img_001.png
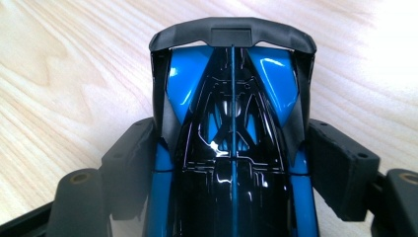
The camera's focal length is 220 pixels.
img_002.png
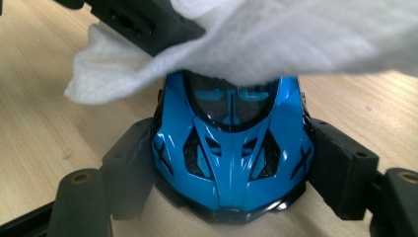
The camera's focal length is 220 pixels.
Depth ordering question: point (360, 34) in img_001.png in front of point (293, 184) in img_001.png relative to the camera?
nope
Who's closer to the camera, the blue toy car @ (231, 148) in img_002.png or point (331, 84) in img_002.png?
blue toy car @ (231, 148) in img_002.png
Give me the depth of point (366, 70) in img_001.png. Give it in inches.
5.2
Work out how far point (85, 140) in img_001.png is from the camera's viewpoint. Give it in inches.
4.7
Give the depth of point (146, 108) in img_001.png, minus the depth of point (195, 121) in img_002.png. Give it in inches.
1.9
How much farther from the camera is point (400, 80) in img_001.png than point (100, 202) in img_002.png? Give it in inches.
3.1
